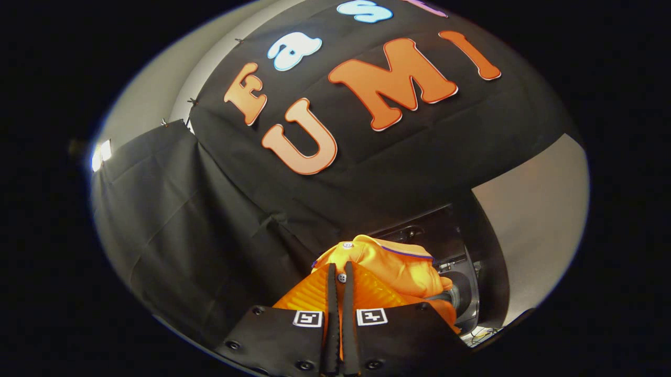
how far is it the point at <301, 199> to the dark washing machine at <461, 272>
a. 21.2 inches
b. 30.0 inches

b.

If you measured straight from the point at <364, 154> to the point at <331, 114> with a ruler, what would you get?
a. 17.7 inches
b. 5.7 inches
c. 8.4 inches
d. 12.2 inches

c.

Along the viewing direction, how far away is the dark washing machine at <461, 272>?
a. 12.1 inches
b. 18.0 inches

a.

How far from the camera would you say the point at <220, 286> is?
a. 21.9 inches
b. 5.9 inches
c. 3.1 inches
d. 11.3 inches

a.

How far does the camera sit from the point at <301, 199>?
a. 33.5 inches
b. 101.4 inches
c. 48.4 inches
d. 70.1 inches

a.

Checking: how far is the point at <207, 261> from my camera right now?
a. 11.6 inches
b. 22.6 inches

b.

